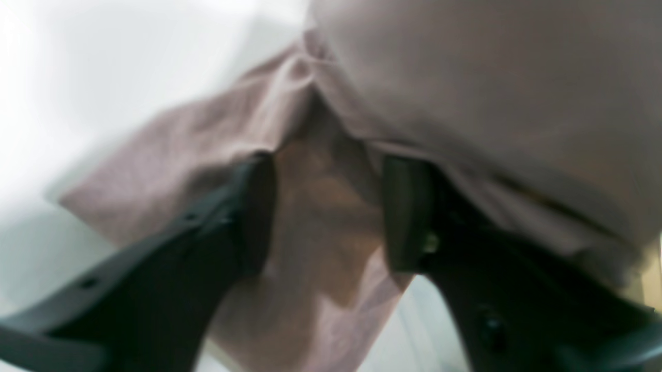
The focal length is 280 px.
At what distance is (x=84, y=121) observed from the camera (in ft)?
0.327

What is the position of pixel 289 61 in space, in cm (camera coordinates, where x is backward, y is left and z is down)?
(-11.4, 1.9, -5.2)

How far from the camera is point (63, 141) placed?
97 mm

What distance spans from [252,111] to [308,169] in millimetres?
33

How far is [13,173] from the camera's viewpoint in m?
0.091

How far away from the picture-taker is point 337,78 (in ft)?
0.370

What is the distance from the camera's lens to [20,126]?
0.092 metres

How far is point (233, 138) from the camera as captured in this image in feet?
0.350

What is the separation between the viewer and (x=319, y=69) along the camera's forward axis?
0.113 metres

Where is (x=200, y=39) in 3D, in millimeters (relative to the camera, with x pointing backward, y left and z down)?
(-118, 57, -63)

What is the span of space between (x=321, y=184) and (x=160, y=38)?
0.286 feet

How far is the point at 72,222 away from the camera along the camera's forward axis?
94 millimetres

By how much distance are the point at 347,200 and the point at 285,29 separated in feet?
0.291

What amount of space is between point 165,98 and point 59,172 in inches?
1.73

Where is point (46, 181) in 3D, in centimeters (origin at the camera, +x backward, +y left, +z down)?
(-9.4, 9.9, -0.3)

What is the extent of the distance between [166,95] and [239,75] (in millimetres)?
29

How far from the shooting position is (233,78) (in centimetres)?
11.7
